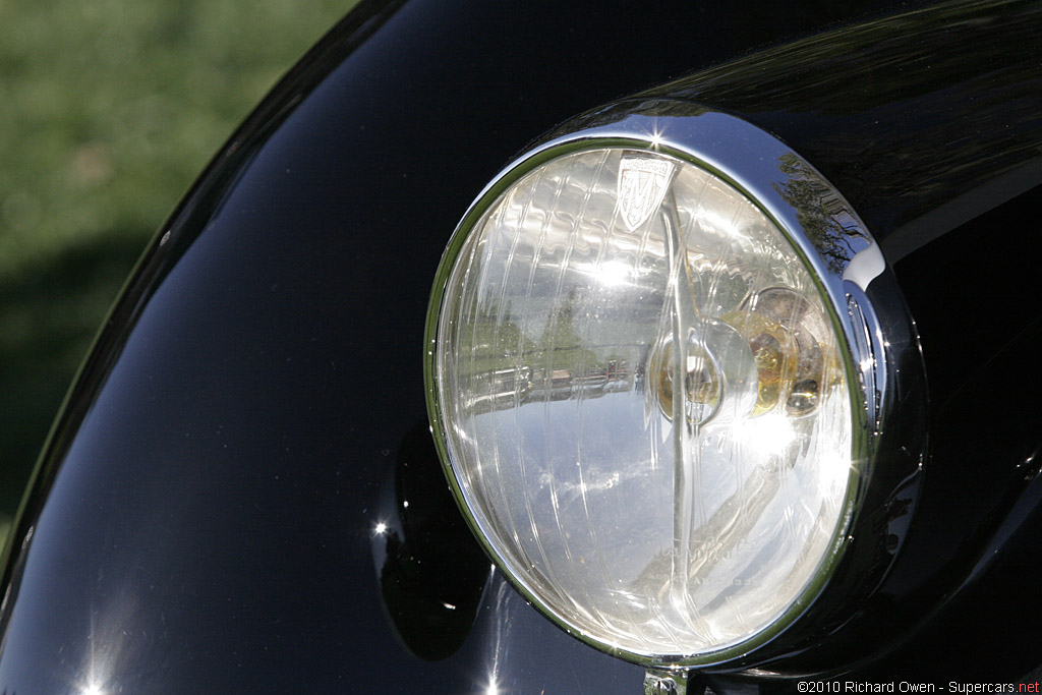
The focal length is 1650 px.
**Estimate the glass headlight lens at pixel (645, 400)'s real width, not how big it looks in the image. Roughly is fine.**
9 inches

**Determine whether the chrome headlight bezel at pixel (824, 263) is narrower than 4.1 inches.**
No

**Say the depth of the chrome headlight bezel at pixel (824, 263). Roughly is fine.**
25 inches

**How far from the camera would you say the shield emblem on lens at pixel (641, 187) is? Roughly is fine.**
28 inches

